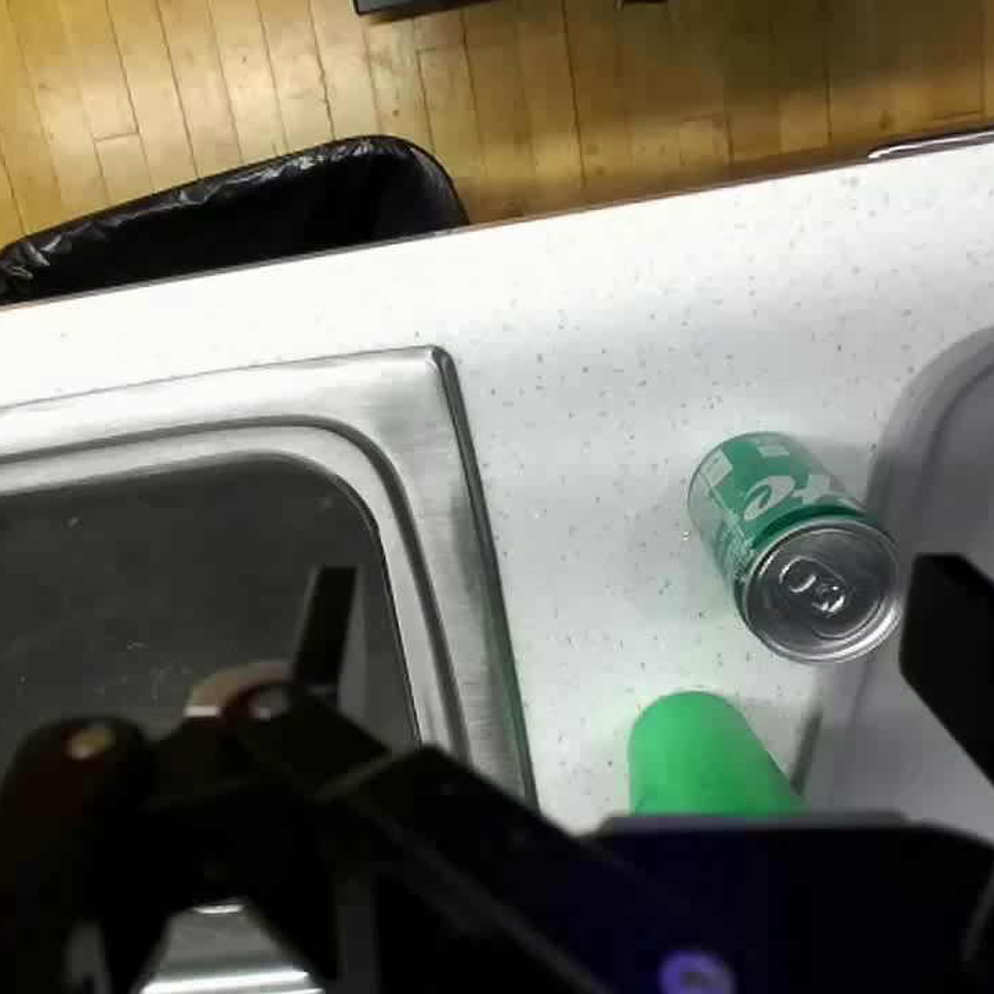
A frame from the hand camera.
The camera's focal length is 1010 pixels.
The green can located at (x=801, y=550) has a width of 0.05m.
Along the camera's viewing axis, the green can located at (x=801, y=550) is 0.34m out.
